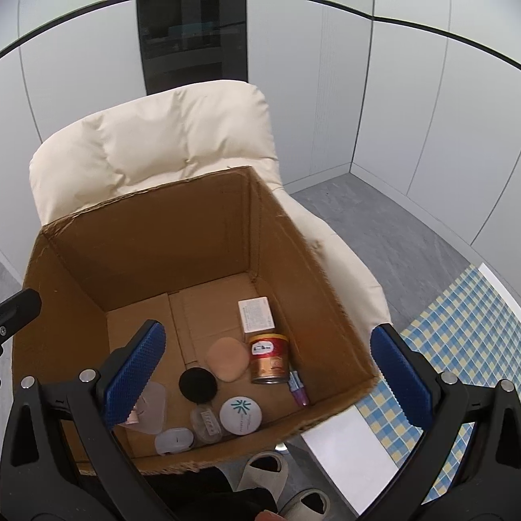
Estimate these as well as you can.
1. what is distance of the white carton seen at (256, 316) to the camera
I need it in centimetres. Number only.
34.1
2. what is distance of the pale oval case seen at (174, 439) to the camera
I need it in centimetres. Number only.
23.7
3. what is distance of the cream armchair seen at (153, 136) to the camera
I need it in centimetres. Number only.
40.0
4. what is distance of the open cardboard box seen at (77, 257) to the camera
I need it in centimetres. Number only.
27.0
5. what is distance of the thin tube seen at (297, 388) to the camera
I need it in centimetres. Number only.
31.0
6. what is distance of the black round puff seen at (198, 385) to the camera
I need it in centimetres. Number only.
30.3
